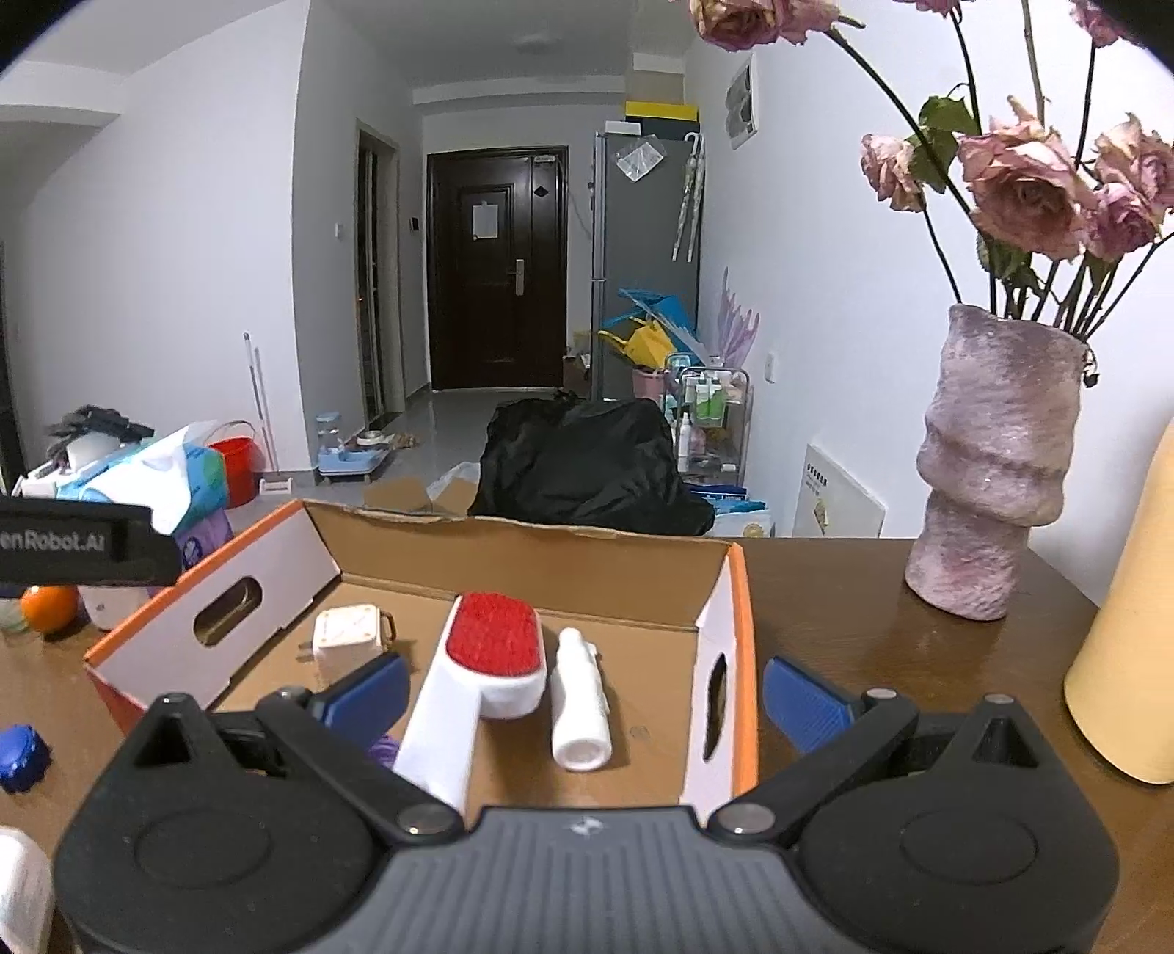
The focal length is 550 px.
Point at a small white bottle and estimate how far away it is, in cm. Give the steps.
Pixel: (580, 698)
Endpoints: (551, 700), (606, 699)
Apparent size = sqrt((606 - 551)**2 + (700 - 699)**2) = 55 px
True size ~ 2.8 cm
Depth = focal length * true size / apparent size = 550 * 2.8 / 55 = 28.0 cm
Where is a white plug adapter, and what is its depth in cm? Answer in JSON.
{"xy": [347, 637], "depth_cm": 29.0}
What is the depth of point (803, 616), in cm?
37.7
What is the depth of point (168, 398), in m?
2.228
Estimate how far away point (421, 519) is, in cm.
36.6
